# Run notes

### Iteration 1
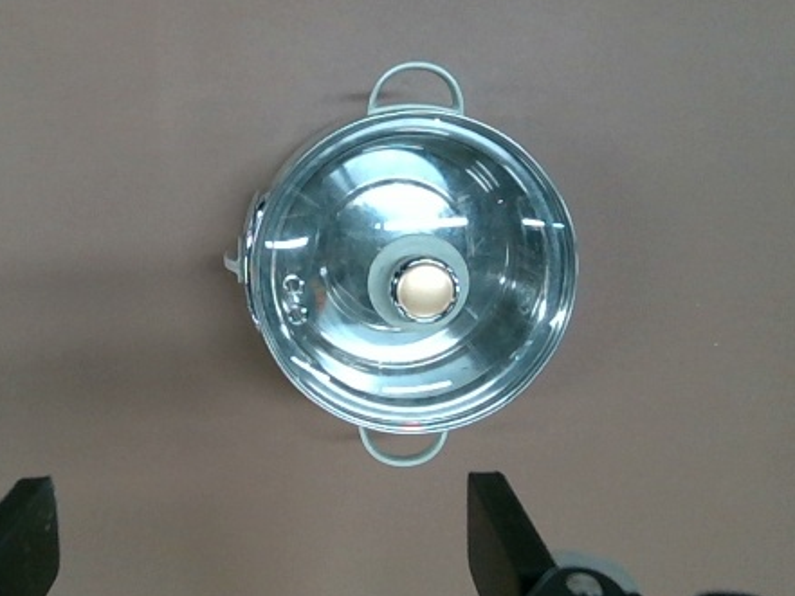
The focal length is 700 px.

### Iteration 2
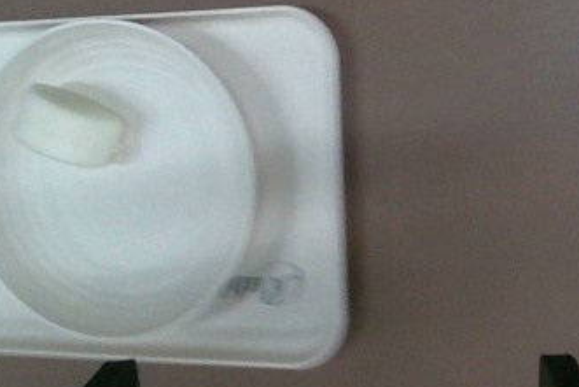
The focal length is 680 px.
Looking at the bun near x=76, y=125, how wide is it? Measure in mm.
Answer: 41 millimetres
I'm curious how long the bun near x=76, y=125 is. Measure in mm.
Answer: 61 millimetres
